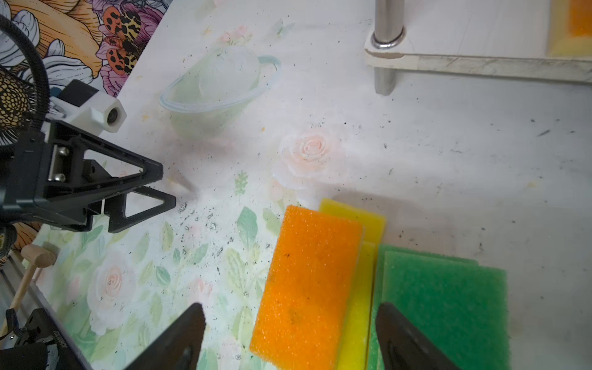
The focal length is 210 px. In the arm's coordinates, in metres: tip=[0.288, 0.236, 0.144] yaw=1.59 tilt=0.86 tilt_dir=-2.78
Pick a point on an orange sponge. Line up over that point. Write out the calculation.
Orange sponge: pixel (307, 272)
Going straight down, the gripper lands at: (324, 296)
Error right in the image ≈ -0.013 m
Error up in the image ≈ 0.016 m
Image right, in the arm's axes = (cos(yaw), sin(yaw)) = (cos(1.59), sin(1.59)) = (-0.019, 1.000)
Image up, in the arm's axes = (-sin(yaw), cos(yaw)) = (-1.000, -0.019)
Move = error right * image right + error up * image up = -0.013 * (-0.019, 1.000) + 0.016 * (-1.000, -0.019) = (-0.016, -0.013) m
New position = tip + move = (0.288, 0.236) + (-0.016, -0.013) = (0.272, 0.223) m
Length of the move = sqrt((-0.016)^2 + (-0.013)^2) = 0.021 m
Lined up before moving (within 0.02 m)? 0.021 >= 0.02, so no
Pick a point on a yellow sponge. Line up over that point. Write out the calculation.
Yellow sponge: pixel (358, 289)
Going straight down, the gripper lands at: (324, 296)
Error right in the image ≈ 0.023 m
Error up in the image ≈ 0.004 m
Image right, in the arm's axes = (cos(yaw), sin(yaw)) = (cos(1.59), sin(1.59)) = (-0.019, 1.000)
Image up, in the arm's axes = (-sin(yaw), cos(yaw)) = (-1.000, -0.019)
Move = error right * image right + error up * image up = 0.023 * (-0.019, 1.000) + 0.004 * (-1.000, -0.019) = (-0.004, 0.023) m
New position = tip + move = (0.288, 0.236) + (-0.004, 0.023) = (0.284, 0.259) m
Length of the move = sqrt((-0.004)^2 + 0.023^2) = 0.023 m
Lined up before moving (within 0.02 m)? 0.023 >= 0.02, so no
